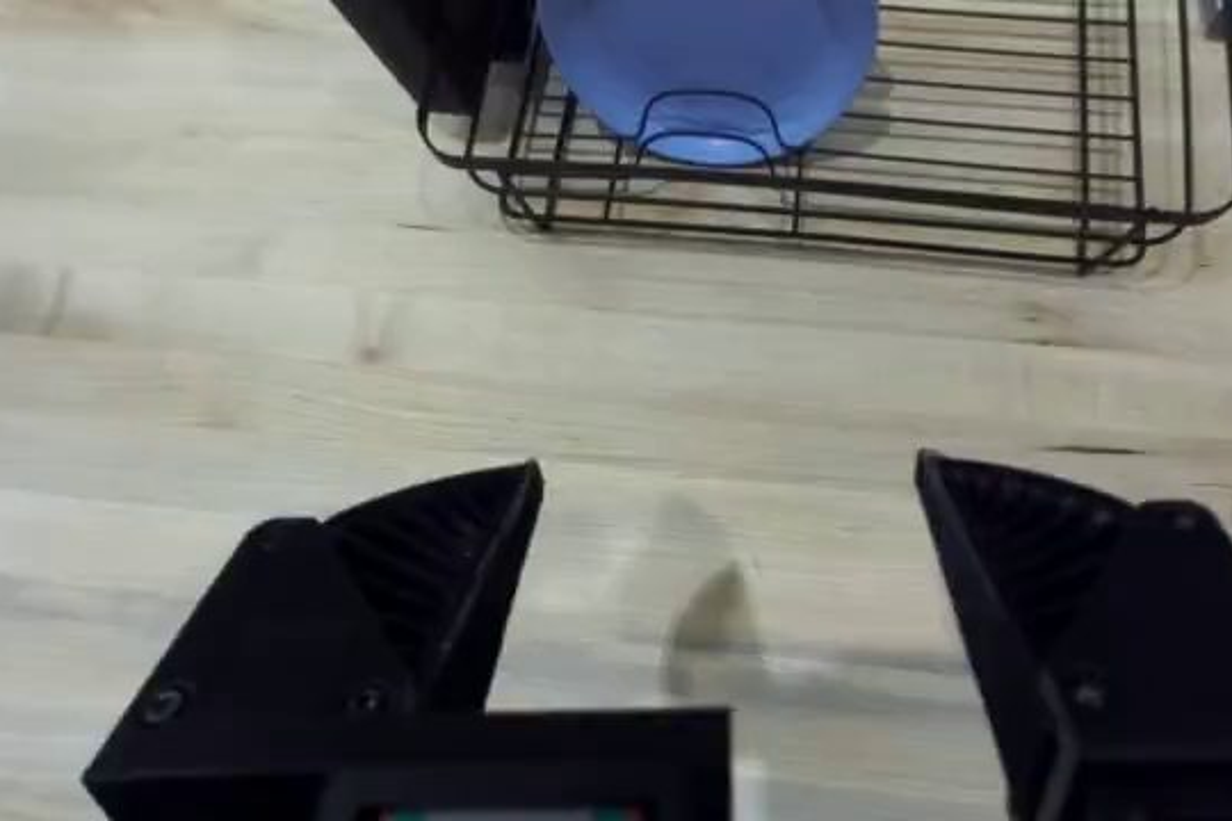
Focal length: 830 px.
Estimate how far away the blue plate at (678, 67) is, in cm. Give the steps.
True size: about 16.4 cm
Edge pixels: (569, 83), (861, 83)
Size in pixels = 861 - 569 = 292 px
Distance = focal length * true size / size in pixels = 830 * 16.4 / 292 = 46.6 cm
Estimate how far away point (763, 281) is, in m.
0.49
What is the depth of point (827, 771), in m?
0.41
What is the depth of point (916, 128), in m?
0.51
